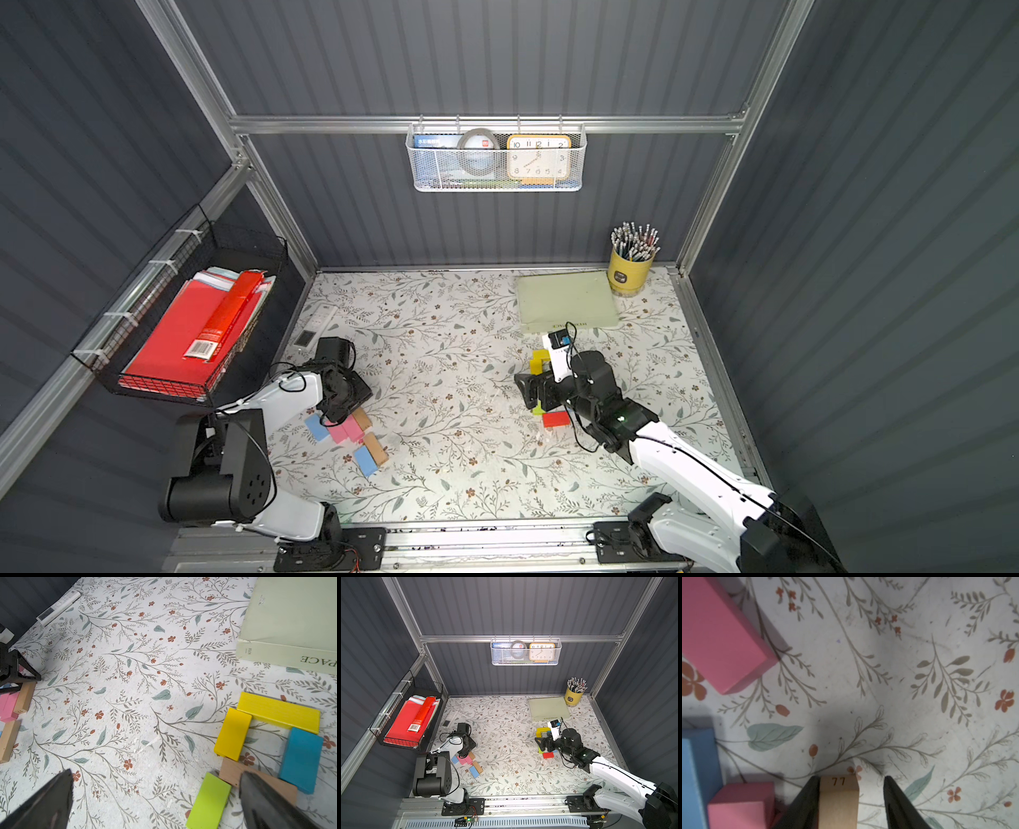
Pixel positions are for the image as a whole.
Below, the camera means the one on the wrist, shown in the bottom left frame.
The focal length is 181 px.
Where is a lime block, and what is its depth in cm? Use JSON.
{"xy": [209, 806], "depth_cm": 20.2}
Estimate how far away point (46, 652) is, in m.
0.50
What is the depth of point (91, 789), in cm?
26.5
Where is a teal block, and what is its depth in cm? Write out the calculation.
Pixel: (302, 759)
Edges: (294, 785), (309, 733)
Span in the image = √((309 − 294)² + (785 − 733)²) = 54 px
Real span ≈ 5.8 cm
Distance = focal length × real span ÷ span in the image = 181 × 5.8 ÷ 54 = 19.4 cm
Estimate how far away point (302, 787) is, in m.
0.19
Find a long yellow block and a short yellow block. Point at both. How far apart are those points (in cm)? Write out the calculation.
Long yellow block: pixel (279, 713), depth ≈ 23.0 cm
Short yellow block: pixel (233, 733), depth ≈ 23.3 cm
Gap across the image ≈ 6.3 cm
Depth gap = 23.3 − 23.0 = 0.3 cm
Distance = √(gap across the image² + depth gap²) = √(6.3² + 0.3²) = 6.3 cm
